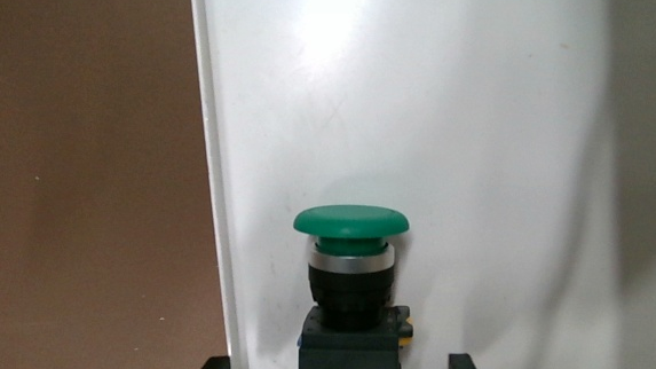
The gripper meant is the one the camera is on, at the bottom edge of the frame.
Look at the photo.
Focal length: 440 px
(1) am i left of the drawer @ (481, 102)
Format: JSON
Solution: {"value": true}
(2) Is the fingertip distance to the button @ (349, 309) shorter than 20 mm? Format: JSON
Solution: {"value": false}
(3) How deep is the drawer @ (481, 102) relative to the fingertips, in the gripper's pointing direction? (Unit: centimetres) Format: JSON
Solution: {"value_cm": 1.1}
